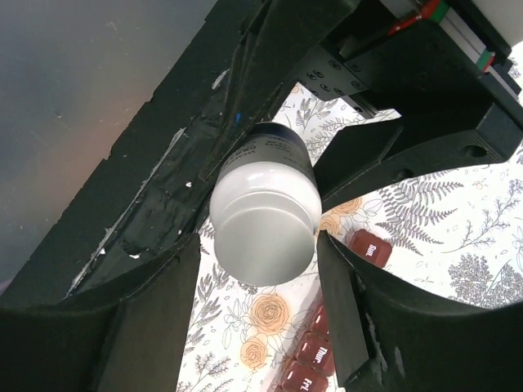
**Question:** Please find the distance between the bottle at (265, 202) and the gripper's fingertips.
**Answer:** Approximately 3.6cm.

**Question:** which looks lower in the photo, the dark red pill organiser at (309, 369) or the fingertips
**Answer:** The dark red pill organiser at (309, 369).

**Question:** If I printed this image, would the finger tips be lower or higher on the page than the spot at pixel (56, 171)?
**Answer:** Lower.

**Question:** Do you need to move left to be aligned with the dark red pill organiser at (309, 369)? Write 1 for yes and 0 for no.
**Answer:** 0

